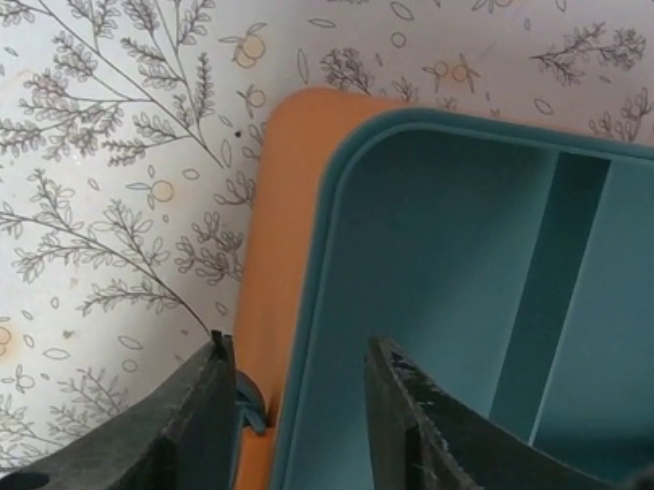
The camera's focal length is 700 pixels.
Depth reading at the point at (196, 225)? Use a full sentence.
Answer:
The distance from the camera to the point at (196, 225) is 299 mm.
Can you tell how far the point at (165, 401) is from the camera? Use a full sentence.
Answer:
Measured from the camera, the point at (165, 401) is 102 mm away.
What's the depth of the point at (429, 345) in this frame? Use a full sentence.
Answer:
Relative to the camera, the point at (429, 345) sits at a depth of 226 mm.
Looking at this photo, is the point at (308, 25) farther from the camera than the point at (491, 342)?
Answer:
Yes
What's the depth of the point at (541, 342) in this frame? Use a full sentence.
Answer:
The point at (541, 342) is at a depth of 225 mm.
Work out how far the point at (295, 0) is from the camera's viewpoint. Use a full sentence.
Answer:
The z-distance from the camera to the point at (295, 0) is 282 mm.
